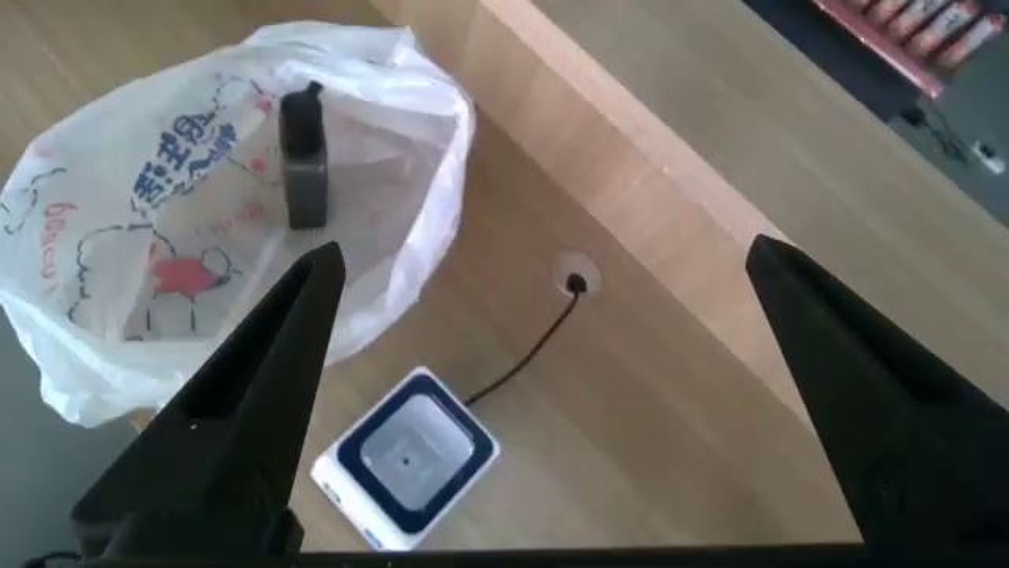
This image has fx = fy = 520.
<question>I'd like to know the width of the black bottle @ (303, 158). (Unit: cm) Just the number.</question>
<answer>3.6</answer>
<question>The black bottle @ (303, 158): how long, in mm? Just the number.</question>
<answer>122</answer>
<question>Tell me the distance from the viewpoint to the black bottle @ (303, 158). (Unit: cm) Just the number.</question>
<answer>42.1</answer>
